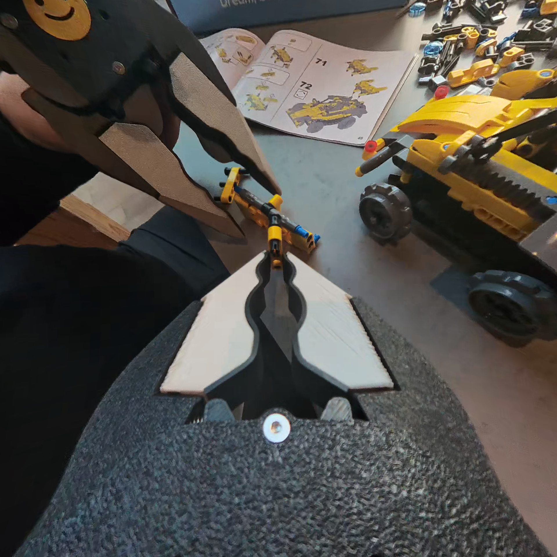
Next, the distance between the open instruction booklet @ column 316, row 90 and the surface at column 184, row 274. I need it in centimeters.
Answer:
25.6 cm
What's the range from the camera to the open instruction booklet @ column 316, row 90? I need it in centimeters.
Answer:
23.9 cm
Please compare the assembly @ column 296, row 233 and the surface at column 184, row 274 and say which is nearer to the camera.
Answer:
the assembly @ column 296, row 233
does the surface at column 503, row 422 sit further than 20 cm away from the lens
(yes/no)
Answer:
no
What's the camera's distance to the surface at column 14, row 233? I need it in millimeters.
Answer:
270 mm
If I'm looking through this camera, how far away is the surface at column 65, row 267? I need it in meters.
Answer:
0.206 m
